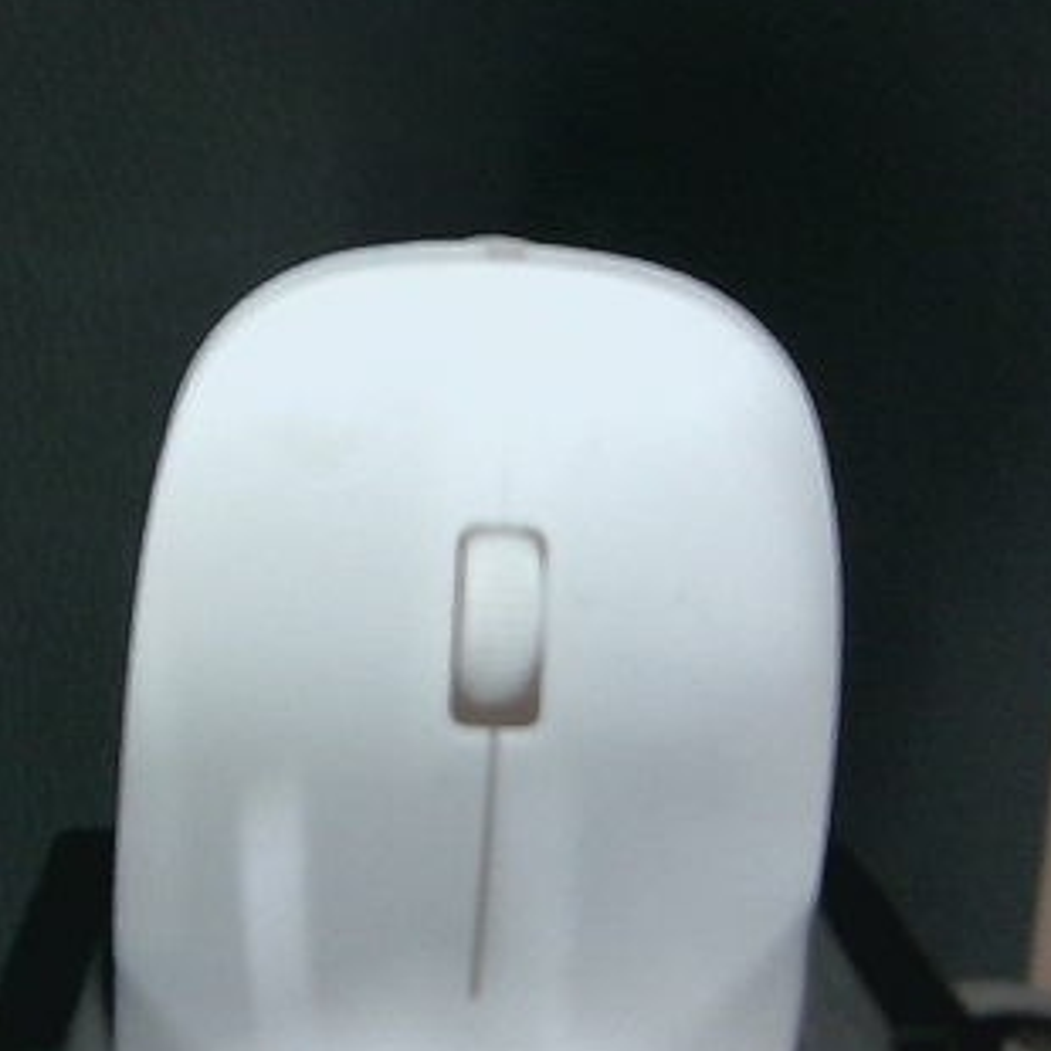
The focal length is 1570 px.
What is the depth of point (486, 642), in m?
0.124
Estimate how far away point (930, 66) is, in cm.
18.7
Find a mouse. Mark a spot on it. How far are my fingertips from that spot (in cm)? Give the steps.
Where the fingertips would meet: pixel (438, 910), depth: about 16.0 cm
Mouse: pixel (483, 689), depth: about 12.4 cm
Forward = object depth - fingertip depth = 12.4 - 16.0 = -3.6 cm
Right of the fingertips: about 0.1 cm
Down from the fingertips: about -3.1 cm
Straight-line distance = sqrt(forward^2 + right^2 + down^2) = sqrt((-3.6)^2 + 0.1^2 + (-3.1)^2) = 4.8 cm
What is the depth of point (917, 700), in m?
0.202
